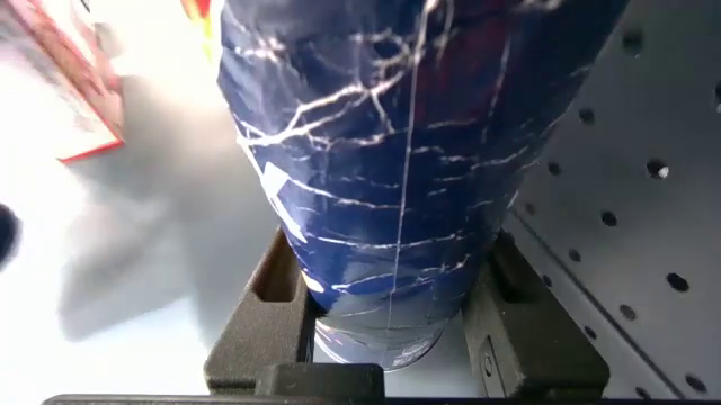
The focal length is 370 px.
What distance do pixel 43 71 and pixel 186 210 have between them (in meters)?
0.122

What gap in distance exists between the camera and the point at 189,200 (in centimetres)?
26.2

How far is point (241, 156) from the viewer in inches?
11.14

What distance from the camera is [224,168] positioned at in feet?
0.910

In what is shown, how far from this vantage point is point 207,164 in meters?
0.280

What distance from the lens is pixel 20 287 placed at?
0.227 meters

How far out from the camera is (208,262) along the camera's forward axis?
23.3 cm

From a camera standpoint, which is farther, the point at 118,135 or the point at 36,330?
the point at 118,135

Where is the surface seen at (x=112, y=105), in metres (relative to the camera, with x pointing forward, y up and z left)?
(0.300, 0.079, 0.202)

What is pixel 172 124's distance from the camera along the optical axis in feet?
1.009

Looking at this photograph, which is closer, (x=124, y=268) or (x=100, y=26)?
(x=124, y=268)

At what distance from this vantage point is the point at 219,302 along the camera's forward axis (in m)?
0.217

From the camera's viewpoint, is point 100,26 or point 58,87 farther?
point 100,26

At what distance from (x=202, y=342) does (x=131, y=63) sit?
300 millimetres

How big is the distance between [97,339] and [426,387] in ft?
0.605

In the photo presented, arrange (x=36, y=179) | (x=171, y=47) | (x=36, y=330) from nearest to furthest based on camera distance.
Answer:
(x=36, y=330) → (x=36, y=179) → (x=171, y=47)

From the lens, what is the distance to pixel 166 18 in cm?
41.0

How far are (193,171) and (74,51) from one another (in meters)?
0.122

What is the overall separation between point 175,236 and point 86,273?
5.7cm

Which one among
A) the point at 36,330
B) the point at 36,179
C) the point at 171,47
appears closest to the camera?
the point at 36,330

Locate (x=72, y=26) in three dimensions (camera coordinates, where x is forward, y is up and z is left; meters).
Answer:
(0.282, 0.136, 0.221)

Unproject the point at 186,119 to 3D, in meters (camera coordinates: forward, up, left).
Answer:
(0.311, 0.070, 0.146)

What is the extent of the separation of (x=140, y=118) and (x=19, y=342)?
18.5cm
